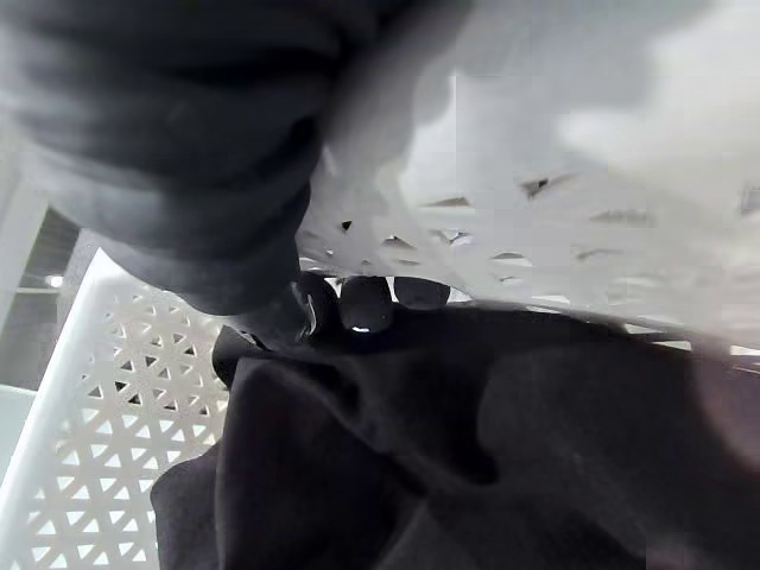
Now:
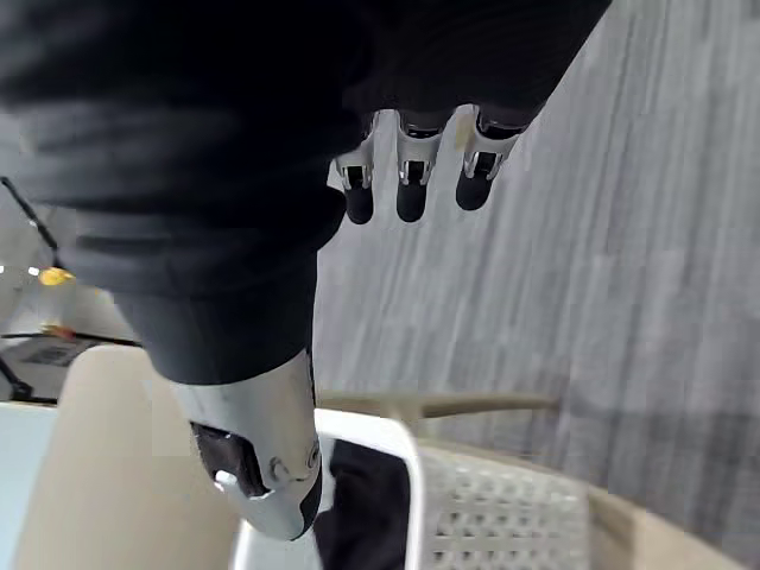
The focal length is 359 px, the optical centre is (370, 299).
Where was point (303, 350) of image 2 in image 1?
on the gripper
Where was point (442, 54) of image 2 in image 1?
moved
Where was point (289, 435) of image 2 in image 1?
moved
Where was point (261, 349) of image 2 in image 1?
on the gripper
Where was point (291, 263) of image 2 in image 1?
on the gripper
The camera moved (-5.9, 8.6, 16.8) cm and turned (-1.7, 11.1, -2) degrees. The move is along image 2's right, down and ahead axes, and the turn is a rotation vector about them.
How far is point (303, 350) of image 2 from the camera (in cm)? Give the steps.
Match in image 1: it moves with the camera, so can't triangulate
Estimated depth ≈ 8.7 cm
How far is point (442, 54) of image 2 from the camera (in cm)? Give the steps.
Match in image 1: it moved, so can't triangulate
Estimated depth ≈ 7.6 cm
